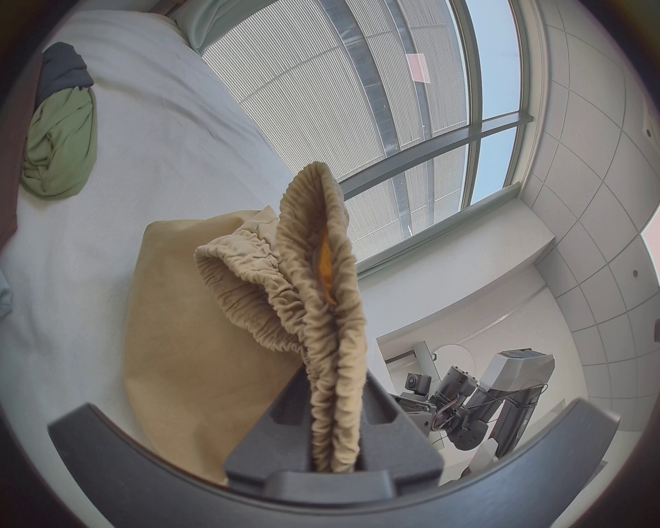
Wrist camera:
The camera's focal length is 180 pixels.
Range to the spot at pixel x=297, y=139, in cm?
Roughly 100.8 centimeters.

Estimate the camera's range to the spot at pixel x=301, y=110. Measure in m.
About 0.862 meters.

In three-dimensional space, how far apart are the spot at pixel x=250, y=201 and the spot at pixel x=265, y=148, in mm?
Roughly 488 millimeters.

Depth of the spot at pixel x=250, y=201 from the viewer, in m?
It's about 0.395 meters away.

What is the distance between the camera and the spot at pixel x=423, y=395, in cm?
About 22.3 centimeters from the camera.

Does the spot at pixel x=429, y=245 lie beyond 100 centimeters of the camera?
yes

